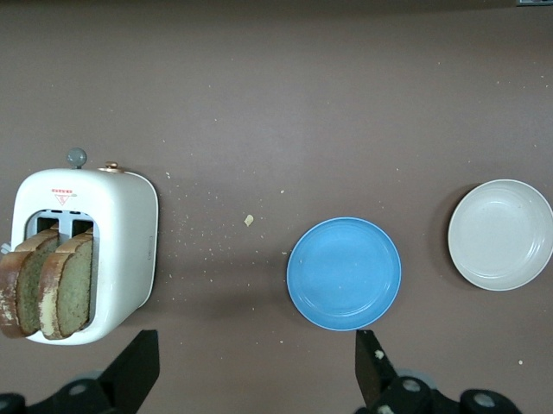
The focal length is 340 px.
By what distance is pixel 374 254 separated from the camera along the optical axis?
1.926 ft

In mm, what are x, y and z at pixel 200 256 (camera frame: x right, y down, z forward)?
(-135, 79, 578)

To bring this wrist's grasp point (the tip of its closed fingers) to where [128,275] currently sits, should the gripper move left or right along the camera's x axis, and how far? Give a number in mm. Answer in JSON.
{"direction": "left", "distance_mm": 194}

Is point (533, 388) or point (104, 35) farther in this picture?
point (533, 388)

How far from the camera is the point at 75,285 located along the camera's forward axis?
380mm

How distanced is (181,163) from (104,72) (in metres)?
0.193

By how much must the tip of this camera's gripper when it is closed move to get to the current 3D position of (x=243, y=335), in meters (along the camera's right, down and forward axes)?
(-0.054, 0.159, 0.428)

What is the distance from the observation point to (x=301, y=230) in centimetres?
58.5

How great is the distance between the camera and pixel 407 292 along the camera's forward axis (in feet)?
1.985

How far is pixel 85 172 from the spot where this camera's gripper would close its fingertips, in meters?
0.357

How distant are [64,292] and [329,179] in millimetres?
415

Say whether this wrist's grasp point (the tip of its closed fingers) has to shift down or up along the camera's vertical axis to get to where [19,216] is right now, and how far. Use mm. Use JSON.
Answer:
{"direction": "up", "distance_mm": 56}

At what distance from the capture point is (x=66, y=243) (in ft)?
1.230

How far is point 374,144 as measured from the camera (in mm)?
582

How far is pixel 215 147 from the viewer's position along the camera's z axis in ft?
1.857

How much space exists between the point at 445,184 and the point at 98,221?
553 mm

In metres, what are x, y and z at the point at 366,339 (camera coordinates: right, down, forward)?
(0.036, 0.053, 0.137)

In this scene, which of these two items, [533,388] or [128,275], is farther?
[533,388]

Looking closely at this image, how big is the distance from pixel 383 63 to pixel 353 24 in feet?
0.269

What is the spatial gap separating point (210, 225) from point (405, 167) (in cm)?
35.6

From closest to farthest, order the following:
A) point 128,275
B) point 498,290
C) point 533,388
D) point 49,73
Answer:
point 128,275, point 49,73, point 498,290, point 533,388

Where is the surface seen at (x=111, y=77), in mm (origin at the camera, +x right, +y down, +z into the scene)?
(-277, -221, 547)

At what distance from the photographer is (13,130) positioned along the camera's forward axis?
21.42 inches

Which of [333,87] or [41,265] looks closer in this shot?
[41,265]

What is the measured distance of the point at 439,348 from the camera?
2.020 ft

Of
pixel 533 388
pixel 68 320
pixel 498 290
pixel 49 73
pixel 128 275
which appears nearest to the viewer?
pixel 68 320

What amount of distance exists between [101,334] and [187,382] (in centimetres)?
23.6
